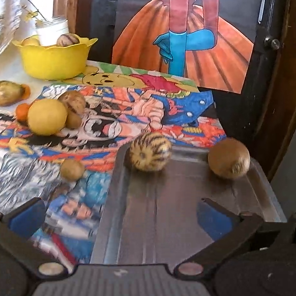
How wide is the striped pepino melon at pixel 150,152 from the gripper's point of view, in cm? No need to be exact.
Just about 5 cm.

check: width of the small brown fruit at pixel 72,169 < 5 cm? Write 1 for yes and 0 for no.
1

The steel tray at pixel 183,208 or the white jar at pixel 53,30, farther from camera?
The white jar is deeper.

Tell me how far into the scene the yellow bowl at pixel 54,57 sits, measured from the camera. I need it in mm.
About 505 mm.

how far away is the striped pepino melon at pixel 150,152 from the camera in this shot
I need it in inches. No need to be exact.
Estimated at 11 in.

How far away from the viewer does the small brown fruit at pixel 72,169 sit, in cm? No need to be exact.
The depth is 26 cm.

